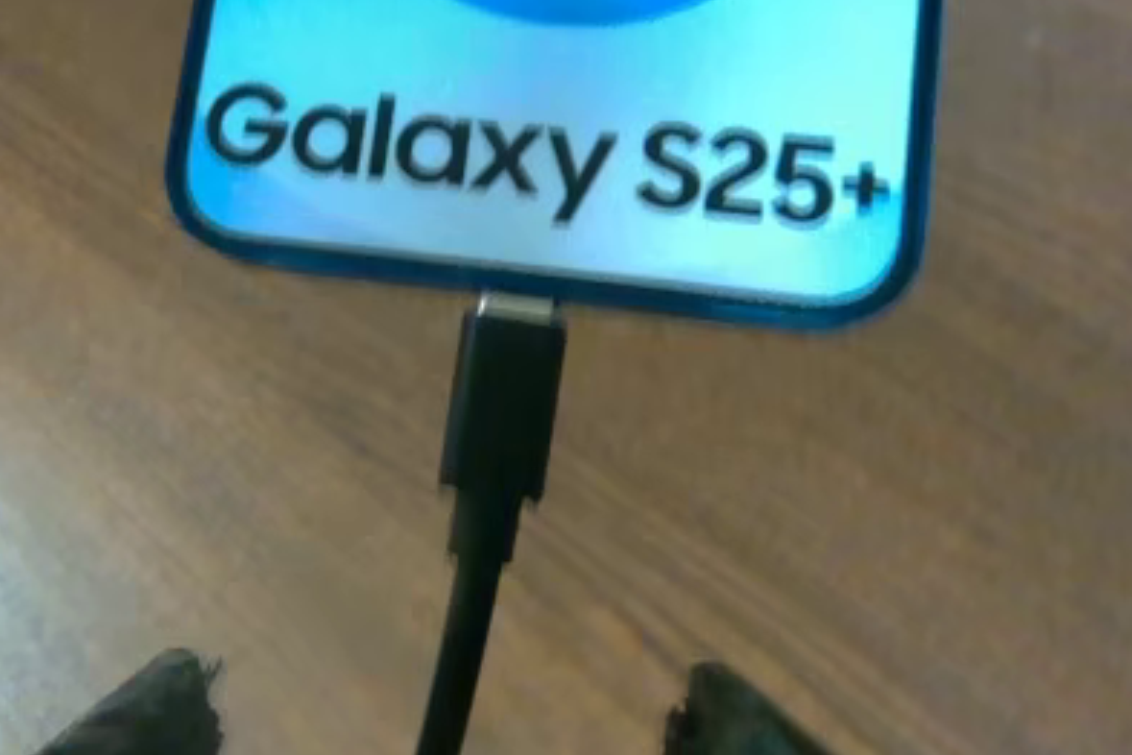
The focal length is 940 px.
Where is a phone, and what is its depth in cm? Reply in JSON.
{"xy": [563, 61], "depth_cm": 9.2}
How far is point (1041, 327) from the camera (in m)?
0.28
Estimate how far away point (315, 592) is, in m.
0.28
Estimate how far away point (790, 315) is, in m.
0.09
